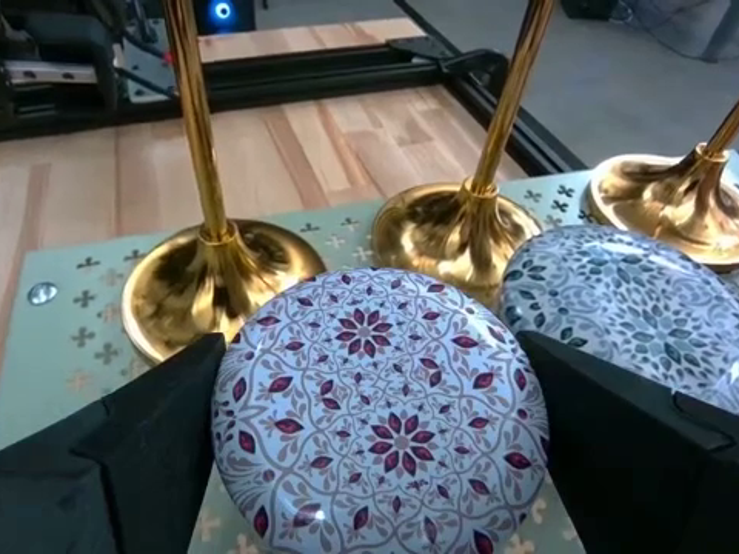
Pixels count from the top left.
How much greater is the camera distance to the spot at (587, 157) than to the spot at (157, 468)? around 77.3 inches
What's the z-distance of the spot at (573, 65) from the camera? around 103.3 inches
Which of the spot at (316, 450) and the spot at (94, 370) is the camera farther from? the spot at (94, 370)
